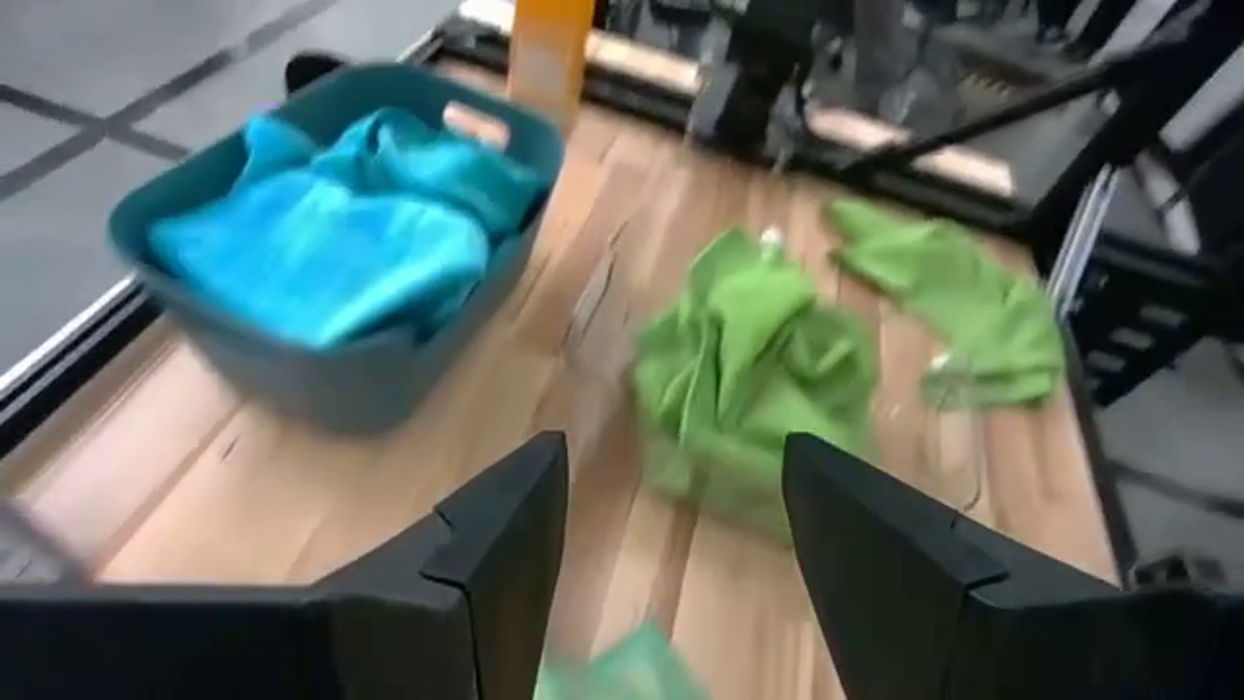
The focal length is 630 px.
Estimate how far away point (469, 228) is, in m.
0.403
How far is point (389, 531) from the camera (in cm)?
39.0
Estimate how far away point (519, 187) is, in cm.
47.2
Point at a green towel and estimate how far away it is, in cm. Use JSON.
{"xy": [753, 362], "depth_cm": 39.2}
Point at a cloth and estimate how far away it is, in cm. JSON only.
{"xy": [356, 226], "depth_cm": 39.7}
